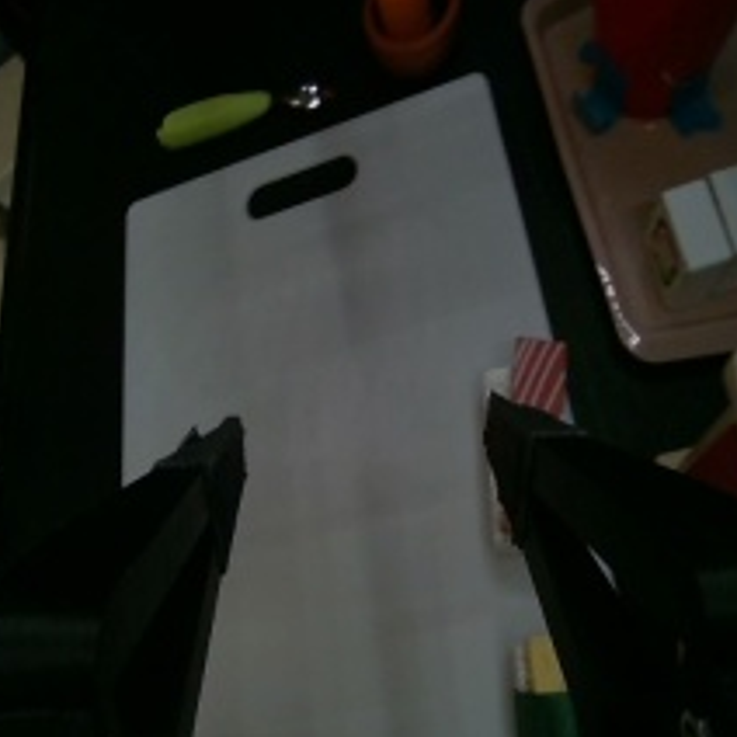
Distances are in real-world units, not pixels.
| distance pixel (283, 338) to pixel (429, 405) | 10.0cm |
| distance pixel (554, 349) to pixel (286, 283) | 17.4cm |
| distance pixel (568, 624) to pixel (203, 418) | 27.9cm |
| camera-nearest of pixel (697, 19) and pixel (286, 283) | pixel (697, 19) |
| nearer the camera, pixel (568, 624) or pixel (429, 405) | pixel (568, 624) |
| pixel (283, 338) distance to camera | 35.4cm |
